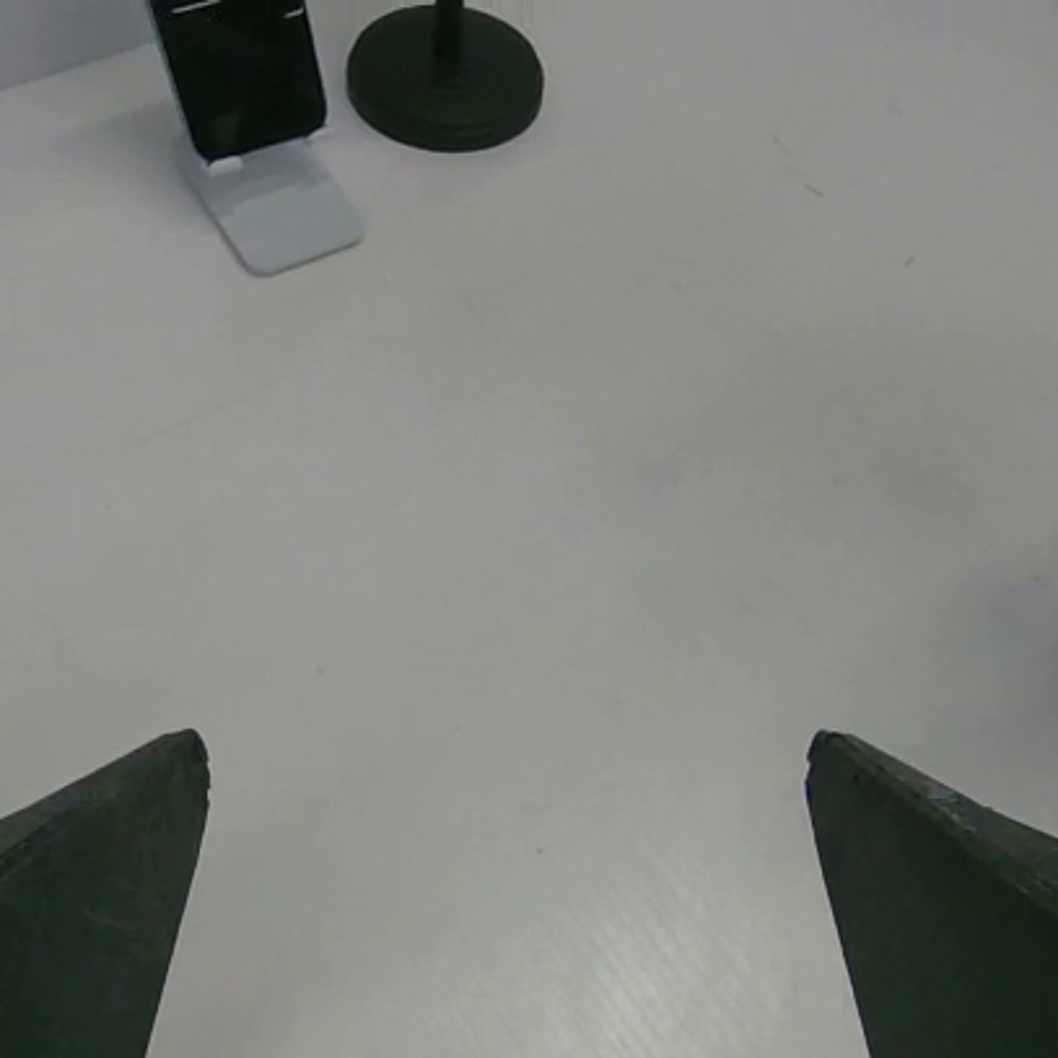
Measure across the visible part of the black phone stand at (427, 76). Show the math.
Real size: about 10.9 cm
Endpoints: (348, 76), (543, 76)
Size in pixels = 543 - 348 = 195 px
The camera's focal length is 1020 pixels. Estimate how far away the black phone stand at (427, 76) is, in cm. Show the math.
Depth = focal length * real size / size in pixels = 1020 * 10.9 / 195 = 57.0 cm
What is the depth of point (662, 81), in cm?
60.2
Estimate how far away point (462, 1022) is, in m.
0.35
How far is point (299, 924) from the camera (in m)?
0.36
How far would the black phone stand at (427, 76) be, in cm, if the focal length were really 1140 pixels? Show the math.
Depth = focal length * real size / size in pixels = 1140 * 10.9 / 195 = 63.7 cm
